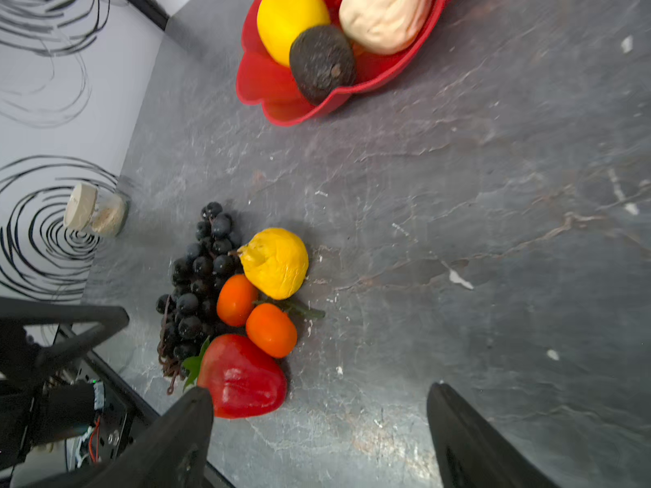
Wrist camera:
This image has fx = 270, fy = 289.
If someone behind the camera can't find the yellow lemon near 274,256, should I say check to the right or left of the cream wrinkled fruit near 383,24?
Left
If this photo were mirrored by mistake, on which side of the yellow lemon would the cream wrinkled fruit near 383,24 appear, right or left?
Left
Working up from the photo's lower edge, would the dark avocado be met sooner than the yellow lemon?
No
